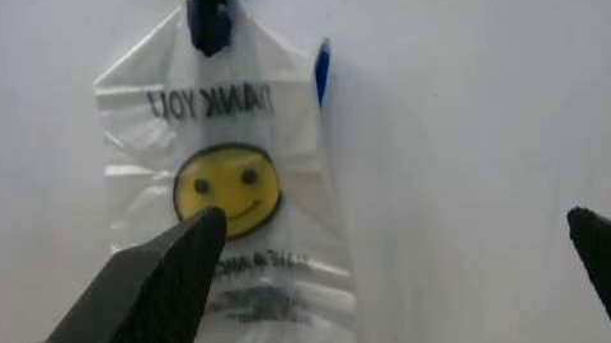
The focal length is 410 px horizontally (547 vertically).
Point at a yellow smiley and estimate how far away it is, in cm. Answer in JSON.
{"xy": [231, 177], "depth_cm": 52.5}
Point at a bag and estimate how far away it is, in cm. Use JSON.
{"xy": [217, 131], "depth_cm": 51.2}
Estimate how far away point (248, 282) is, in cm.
56.3
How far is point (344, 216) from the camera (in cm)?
56.0
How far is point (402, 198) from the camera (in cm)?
54.6
